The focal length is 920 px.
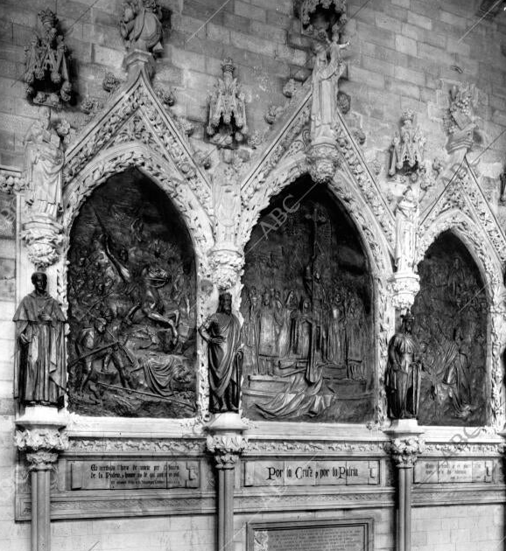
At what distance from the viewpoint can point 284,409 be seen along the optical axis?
10.7 metres

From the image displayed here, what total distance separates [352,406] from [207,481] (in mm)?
2306

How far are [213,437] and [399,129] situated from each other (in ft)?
16.5

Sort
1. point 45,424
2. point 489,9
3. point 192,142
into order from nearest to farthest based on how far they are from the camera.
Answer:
point 45,424, point 192,142, point 489,9

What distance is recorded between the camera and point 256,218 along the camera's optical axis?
1065 cm

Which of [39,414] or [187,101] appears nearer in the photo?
[39,414]

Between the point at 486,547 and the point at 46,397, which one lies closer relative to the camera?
the point at 46,397

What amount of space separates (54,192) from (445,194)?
5522 millimetres

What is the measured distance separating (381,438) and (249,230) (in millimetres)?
3086

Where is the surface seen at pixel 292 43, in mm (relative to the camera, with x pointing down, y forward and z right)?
(-2915, 11502, 499)

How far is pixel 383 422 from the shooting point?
1145cm

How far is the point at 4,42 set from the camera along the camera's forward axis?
9.36 meters

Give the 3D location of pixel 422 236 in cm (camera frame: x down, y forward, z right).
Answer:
(-51, 1203, 222)

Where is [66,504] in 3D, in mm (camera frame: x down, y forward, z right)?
(2255, 9058, -1833)

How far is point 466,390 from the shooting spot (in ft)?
40.9

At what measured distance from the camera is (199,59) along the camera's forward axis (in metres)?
10.7

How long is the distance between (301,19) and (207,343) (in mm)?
4367

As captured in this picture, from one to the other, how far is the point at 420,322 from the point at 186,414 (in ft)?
12.4

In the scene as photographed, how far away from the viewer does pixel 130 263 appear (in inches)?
390

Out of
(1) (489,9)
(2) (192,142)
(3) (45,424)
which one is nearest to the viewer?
(3) (45,424)

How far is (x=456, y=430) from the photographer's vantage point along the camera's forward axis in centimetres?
1227

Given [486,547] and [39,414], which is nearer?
[39,414]

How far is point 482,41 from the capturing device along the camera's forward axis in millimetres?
13374
